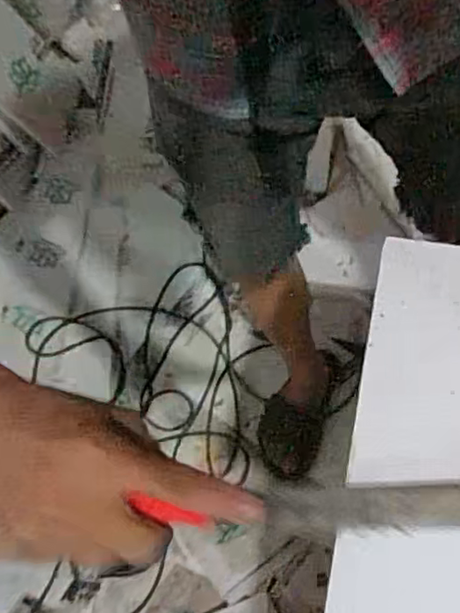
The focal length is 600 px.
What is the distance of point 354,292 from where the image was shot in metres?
1.27

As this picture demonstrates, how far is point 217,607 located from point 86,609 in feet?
0.74

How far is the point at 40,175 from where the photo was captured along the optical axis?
1.35 m

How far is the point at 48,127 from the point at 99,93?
0.430 ft

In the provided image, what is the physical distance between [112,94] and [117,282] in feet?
1.34

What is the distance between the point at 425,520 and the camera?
0.29 m

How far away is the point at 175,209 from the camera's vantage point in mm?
1316

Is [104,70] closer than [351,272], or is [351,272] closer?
[351,272]

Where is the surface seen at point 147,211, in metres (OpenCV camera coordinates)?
(-0.155, -0.178, 1.312)

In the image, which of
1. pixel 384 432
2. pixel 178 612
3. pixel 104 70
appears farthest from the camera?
pixel 104 70

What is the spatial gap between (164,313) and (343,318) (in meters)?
0.37

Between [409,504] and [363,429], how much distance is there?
4.9cm

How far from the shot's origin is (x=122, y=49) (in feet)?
4.62

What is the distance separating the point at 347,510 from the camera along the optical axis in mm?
293

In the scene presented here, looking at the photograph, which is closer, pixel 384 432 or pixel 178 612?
pixel 384 432

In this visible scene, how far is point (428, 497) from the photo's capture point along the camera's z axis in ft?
0.96

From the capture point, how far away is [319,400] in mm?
1132

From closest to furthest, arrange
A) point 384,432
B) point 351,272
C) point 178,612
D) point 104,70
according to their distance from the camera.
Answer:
point 384,432 → point 178,612 → point 351,272 → point 104,70

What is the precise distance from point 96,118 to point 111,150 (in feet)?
0.23

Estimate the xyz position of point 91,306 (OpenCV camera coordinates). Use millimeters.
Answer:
(-267, 15, 1273)

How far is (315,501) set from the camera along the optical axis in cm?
30.0

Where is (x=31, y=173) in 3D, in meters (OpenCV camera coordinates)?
(-0.386, -0.248, 1.350)
